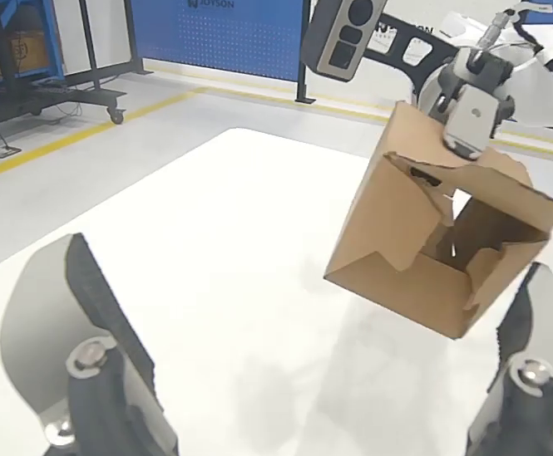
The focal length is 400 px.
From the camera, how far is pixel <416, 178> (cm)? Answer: Roughly 16.4 centimeters.
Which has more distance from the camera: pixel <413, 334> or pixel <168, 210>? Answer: Pixel <168, 210>.
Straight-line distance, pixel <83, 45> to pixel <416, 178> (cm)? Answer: Roughly 357.6 centimeters.
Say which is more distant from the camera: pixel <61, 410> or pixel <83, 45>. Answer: Pixel <83, 45>.
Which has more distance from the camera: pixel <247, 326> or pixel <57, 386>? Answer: Pixel <247, 326>.
